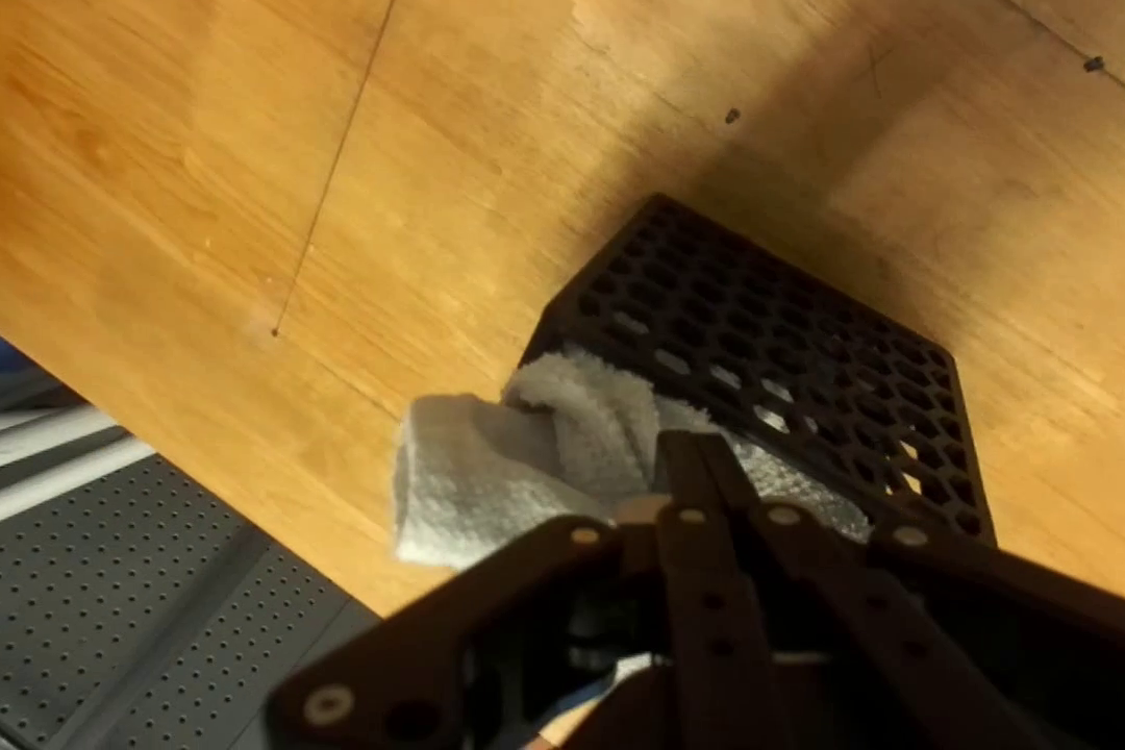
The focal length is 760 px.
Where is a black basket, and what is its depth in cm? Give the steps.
Pixel: (755, 345)
Opposite edges: (579, 273), (973, 448)
Size in pixels = sqrt((973 - 579)^2 + (448 - 273)^2) = 431 px
True size: about 13.5 cm
Depth = focal length * true size / size in pixels = 760 * 13.5 / 431 = 23.8 cm
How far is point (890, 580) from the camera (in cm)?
10.2
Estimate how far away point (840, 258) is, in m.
0.302
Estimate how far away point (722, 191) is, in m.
0.305
